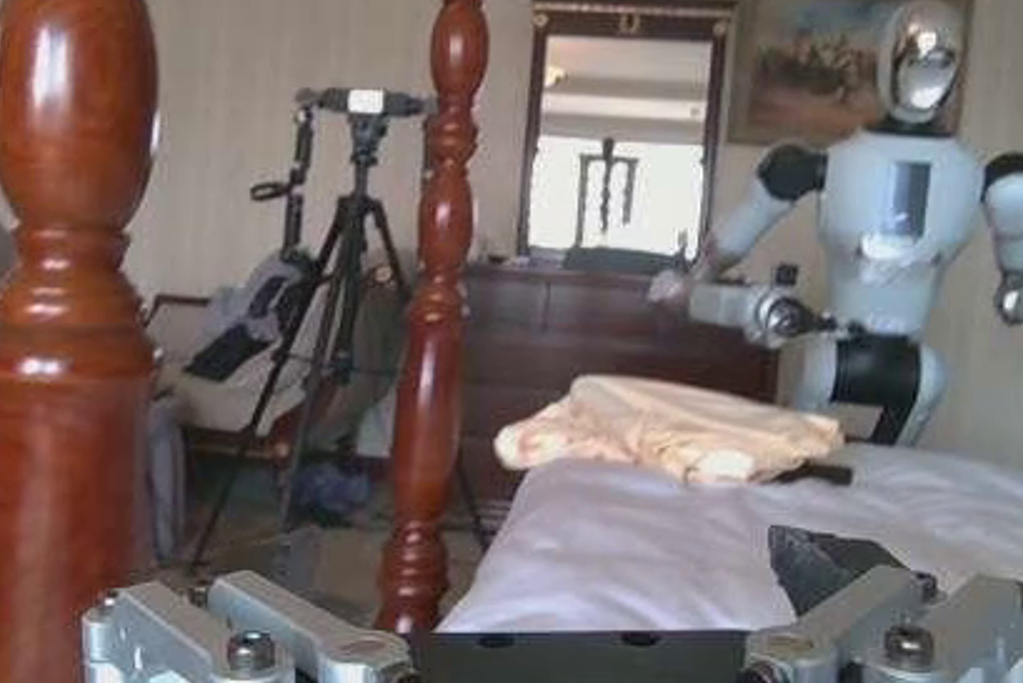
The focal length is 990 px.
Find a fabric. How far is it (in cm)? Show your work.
Location: (699, 434)
Opposite edges: (527, 419), (839, 442)
Size in pixels = √((839 - 527)² + (442 - 419)²) = 313 px
Actual size ≈ 47.7 cm
Depth = focal length × actual size / size in pixels = 990 × 47.7 / 313 = 150.9 cm
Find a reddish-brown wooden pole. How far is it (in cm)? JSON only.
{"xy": [66, 356], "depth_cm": 47.0}
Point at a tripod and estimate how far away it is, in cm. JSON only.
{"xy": [336, 268], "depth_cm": 224.1}
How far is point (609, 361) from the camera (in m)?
3.25
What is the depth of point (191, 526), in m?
3.00
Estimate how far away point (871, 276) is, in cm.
186.2
